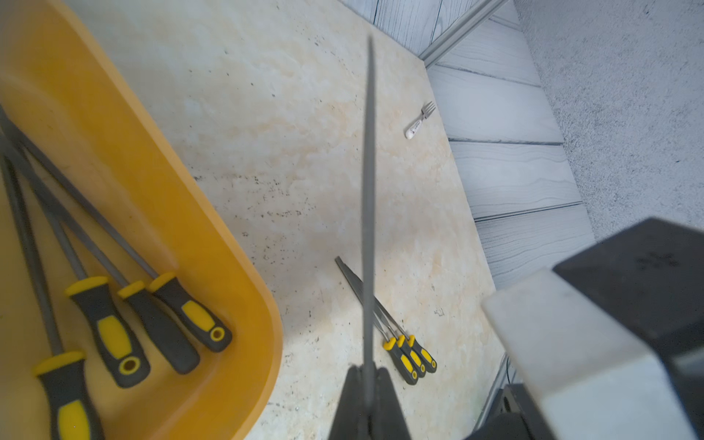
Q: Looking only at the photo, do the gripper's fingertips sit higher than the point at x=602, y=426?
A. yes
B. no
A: A.
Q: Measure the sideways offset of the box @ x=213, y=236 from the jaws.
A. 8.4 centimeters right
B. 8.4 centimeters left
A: B.
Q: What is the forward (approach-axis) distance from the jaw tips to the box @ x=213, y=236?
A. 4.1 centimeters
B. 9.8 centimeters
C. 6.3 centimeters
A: C.
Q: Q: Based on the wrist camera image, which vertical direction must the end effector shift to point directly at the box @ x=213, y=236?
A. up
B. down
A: A.
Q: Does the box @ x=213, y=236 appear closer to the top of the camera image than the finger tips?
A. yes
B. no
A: A.
